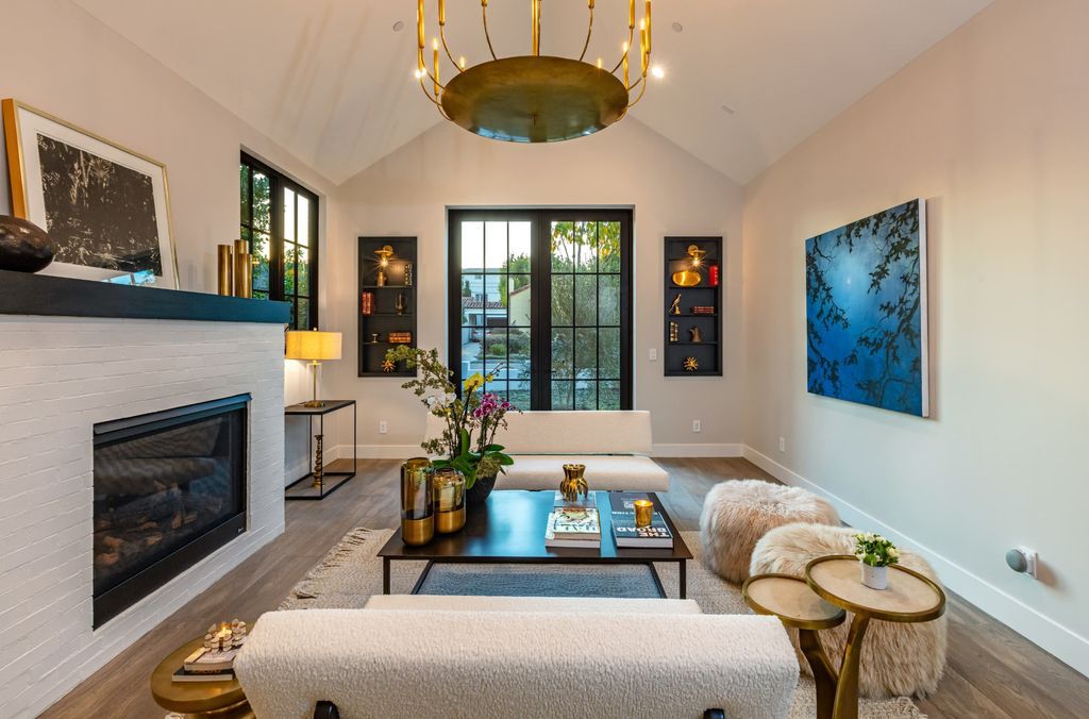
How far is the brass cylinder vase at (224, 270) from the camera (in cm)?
295.9
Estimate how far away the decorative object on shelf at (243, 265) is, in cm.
306.2
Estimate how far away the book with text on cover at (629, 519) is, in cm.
215.0
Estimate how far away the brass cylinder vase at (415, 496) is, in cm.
210.7
